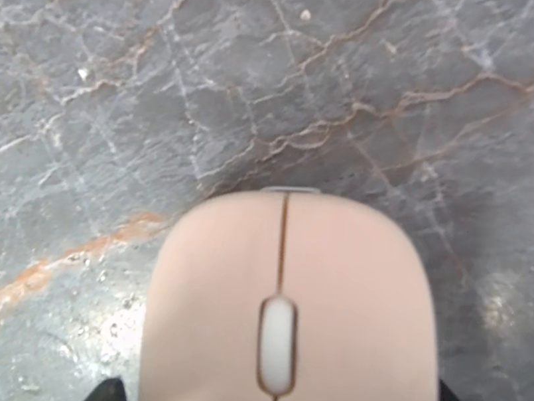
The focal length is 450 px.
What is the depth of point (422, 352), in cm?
7.4
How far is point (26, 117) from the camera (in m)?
0.11
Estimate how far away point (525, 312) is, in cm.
9.3
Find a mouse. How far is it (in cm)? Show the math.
Pixel: (265, 281)
Edge pixels: (139, 380), (438, 380)
Size in the image = 438 - 139 = 299 px
Actual size ≈ 5.0 cm
Distance from the camera = focal length × actual size / size in the image = 450 × 5.0 / 299 = 7.5 cm
